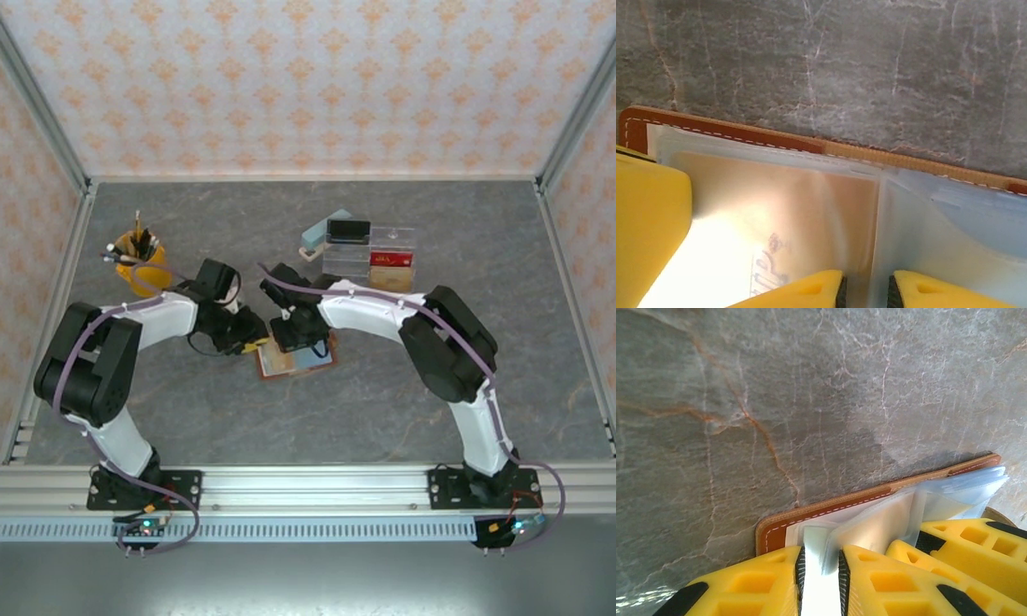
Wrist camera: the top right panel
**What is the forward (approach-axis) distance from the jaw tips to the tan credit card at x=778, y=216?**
0.3 inches

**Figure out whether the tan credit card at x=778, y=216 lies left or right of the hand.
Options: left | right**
left

